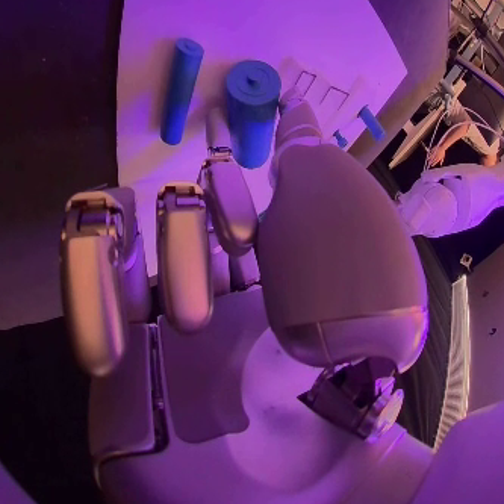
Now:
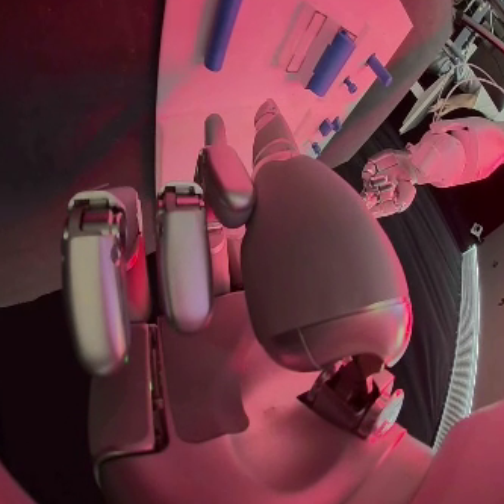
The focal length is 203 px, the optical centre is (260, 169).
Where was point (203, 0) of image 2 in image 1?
[156, 63]
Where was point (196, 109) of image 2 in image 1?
[155, 178]
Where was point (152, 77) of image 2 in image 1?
[104, 147]
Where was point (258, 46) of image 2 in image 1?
hidden
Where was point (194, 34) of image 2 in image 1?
[148, 101]
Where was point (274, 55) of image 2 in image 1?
hidden
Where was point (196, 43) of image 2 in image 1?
[151, 111]
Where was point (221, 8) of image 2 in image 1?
[176, 76]
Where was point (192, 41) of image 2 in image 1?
[147, 110]
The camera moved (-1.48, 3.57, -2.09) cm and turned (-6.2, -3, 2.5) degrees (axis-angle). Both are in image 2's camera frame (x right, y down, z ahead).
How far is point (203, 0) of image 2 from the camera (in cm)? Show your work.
In image 1: (156, 63)
Lens distortion: too large to triangulate
Estimated depth ≈ 11.2 cm
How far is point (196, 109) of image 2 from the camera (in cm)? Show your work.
In image 1: (155, 178)
Lens distortion: too large to triangulate
Estimated depth ≈ 17.9 cm
